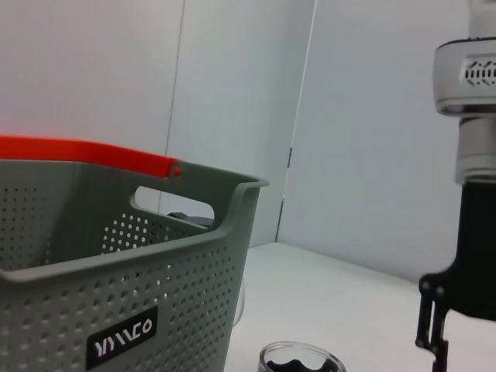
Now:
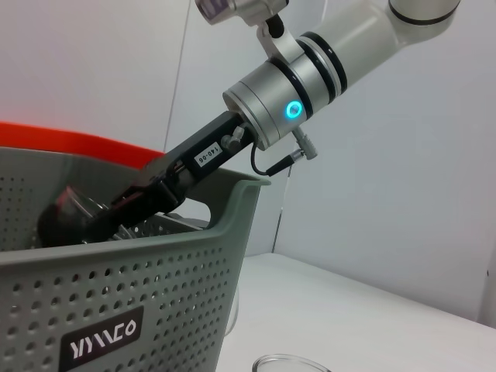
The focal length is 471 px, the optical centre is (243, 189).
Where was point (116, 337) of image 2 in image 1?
[135, 335]
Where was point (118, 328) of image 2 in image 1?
[136, 327]
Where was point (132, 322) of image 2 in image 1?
[148, 321]
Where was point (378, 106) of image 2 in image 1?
[372, 95]
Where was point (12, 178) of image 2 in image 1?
[25, 189]
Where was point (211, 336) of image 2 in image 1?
[220, 329]
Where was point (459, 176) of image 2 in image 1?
[454, 160]
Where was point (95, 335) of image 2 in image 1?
[116, 334]
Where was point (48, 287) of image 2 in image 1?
[73, 295]
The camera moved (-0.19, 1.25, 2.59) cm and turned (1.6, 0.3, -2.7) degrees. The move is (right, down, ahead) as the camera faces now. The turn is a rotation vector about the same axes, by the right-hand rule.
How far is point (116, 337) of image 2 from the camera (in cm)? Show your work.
Same point in image 1: (135, 335)
Lens distortion: small
Corrected for the turn = (135, 335) rotated by (-1.6, -0.3, 2.7) degrees = (124, 344)
Disparity in x = 124 - 116 = 8 px, too small to triangulate
Depth ≈ 27.1 cm
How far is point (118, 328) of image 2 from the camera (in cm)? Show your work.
Same point in image 1: (136, 327)
Lens distortion: small
Corrected for the turn = (136, 327) rotated by (-1.6, -0.3, 2.7) degrees = (126, 336)
Disparity in x = 126 - 118 = 8 px, too small to triangulate
Depth ≈ 27.1 cm
